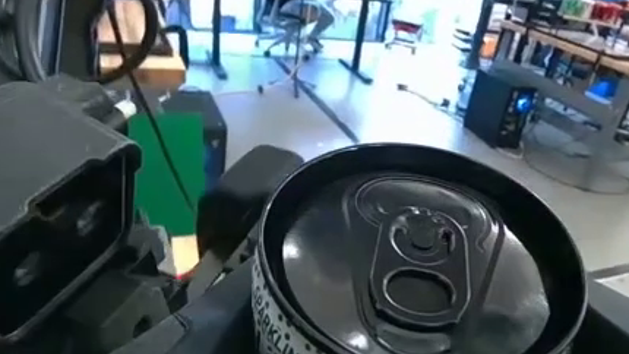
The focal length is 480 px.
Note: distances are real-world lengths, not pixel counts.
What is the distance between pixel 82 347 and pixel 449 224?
0.11 metres

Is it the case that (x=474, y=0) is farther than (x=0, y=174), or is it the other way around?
(x=474, y=0)

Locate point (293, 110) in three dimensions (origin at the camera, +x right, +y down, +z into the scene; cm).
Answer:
(-14.7, -50.3, 368.6)

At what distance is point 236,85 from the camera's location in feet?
13.06

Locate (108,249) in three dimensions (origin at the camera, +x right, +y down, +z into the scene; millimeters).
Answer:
(-61, 22, 149)

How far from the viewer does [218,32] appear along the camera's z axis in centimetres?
431.8

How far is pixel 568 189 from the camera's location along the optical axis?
9.764ft

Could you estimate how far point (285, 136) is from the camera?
127.89 inches

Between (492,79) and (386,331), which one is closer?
(386,331)

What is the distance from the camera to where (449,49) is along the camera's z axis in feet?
16.52

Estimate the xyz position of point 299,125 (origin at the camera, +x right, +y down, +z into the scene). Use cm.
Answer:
(-9.6, -36.9, 346.2)

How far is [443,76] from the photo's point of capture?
4641 mm

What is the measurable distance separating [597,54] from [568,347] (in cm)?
333.9

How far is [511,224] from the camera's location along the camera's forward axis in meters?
0.09

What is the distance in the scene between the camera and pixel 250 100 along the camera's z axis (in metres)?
3.76

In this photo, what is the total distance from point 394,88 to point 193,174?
10.630 feet

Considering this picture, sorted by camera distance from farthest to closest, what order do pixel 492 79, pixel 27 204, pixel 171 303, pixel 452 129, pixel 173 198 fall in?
pixel 452 129 → pixel 492 79 → pixel 173 198 → pixel 171 303 → pixel 27 204

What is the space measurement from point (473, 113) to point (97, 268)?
378.7 centimetres

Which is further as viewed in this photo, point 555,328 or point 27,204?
point 27,204

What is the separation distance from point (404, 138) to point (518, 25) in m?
1.22

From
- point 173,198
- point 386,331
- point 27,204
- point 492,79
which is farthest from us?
point 492,79

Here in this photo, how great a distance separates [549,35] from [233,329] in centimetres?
367.0

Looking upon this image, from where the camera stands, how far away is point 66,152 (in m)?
0.12
